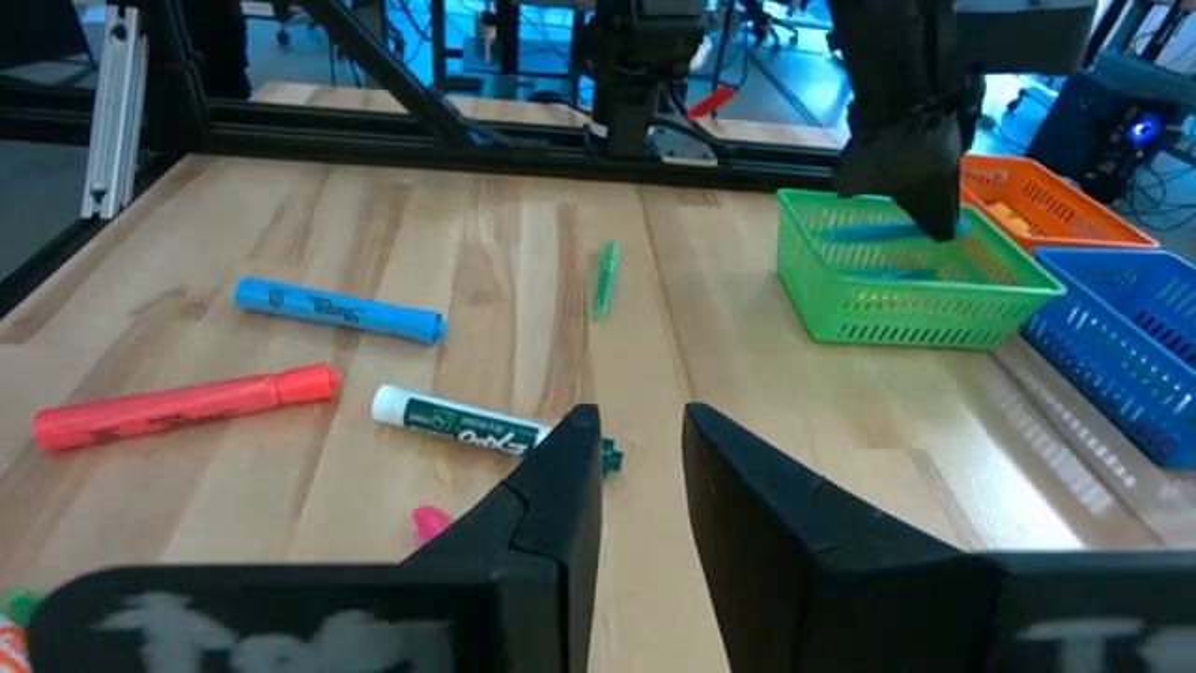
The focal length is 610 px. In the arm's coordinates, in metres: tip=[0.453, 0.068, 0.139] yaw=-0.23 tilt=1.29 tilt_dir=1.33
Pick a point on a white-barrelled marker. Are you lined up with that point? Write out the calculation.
White-barrelled marker: at (453, 430)
Going straight down, the gripper lands: below the picture
Error right in the picture ≈ -0.069 m
Error up in the picture ≈ 0.123 m
Picture right, in the arm's axes = (cos(yaw), sin(yaw)) = (cos(-0.23), sin(-0.23)) = (0.974, -0.228)
Picture up, in the arm's axes = (-sin(yaw), cos(yaw)) = (0.228, 0.974)
Move = error right * picture right + error up * picture up = -0.069 * (0.974, -0.228) + 0.123 * (0.228, 0.974) = (-0.039, 0.136) m
New position = tip + move = (0.453, 0.068) + (-0.039, 0.136) = (0.414, 0.204) m
Length of the move = sqrt((-0.039)^2 + 0.136^2) = 0.141 m
Lined up (within 0.02 m)? 0.141 >= 0.02, so no
